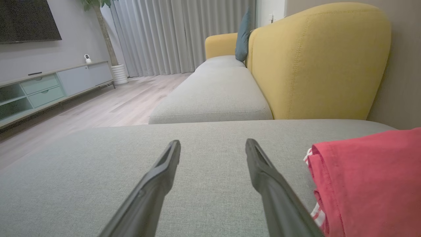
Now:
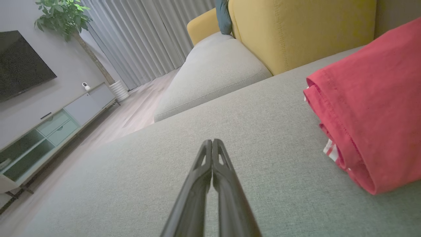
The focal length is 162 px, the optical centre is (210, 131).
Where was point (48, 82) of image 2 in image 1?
[50, 41]
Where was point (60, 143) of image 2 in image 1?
[39, 106]
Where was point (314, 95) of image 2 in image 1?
[317, 165]
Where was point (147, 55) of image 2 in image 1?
[159, 51]
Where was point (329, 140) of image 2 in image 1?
[316, 204]
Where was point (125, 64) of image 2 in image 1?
[135, 51]
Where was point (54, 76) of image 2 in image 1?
[59, 38]
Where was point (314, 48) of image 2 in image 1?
[317, 107]
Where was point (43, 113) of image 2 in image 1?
[32, 70]
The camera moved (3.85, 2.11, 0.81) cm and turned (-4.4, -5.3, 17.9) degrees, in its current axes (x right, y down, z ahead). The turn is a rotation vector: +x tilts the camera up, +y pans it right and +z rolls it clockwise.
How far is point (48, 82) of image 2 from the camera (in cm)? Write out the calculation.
Same point in image 1: (50, 41)
Lens distortion: too large to triangulate
Depth by eye ≈ 226.9 cm
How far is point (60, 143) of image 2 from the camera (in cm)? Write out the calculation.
Same point in image 1: (39, 106)
Lens distortion: too large to triangulate
Depth by eye ≈ 191.8 cm
